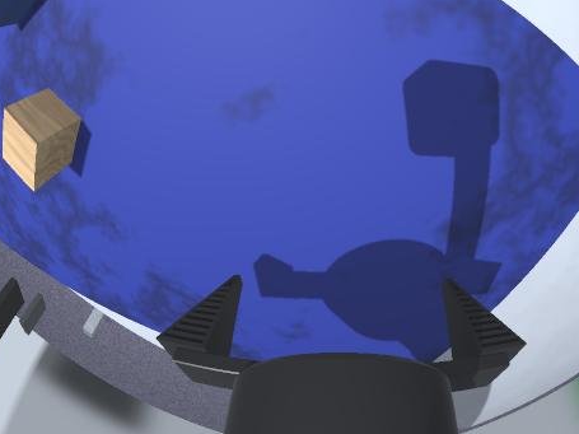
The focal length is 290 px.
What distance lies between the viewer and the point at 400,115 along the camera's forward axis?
0.101 metres

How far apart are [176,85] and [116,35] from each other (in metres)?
0.041

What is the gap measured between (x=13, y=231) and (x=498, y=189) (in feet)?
1.267

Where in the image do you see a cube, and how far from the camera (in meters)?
(38, 136), 0.098 meters

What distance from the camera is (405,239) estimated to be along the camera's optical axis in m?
0.135

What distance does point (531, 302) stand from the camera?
0.513 feet

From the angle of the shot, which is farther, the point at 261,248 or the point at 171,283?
the point at 171,283

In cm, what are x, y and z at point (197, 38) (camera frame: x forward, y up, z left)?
(9.5, 6.8, 3.8)

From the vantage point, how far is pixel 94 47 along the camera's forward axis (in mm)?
100

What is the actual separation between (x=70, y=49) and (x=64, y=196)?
0.097 metres

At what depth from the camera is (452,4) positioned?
0.237ft

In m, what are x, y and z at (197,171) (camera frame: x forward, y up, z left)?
(0.130, 0.021, 0.043)

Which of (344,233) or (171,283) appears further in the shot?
(171,283)

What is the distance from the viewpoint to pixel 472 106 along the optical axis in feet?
0.305

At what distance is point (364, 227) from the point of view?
134 millimetres

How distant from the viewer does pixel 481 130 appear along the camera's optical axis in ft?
0.320

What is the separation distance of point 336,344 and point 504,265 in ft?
0.421
